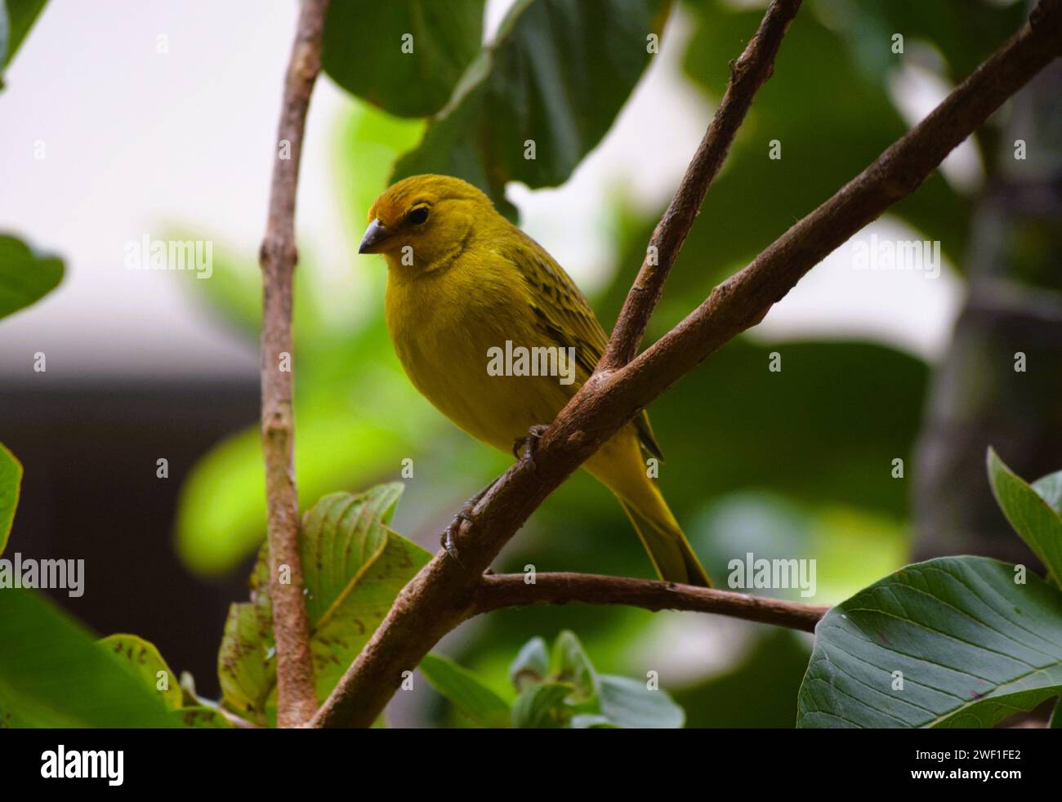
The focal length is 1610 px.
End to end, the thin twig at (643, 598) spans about 8 centimetres.
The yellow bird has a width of 5 centimetres.
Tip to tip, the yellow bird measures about 14 centimetres.
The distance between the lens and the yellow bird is 44 centimetres.
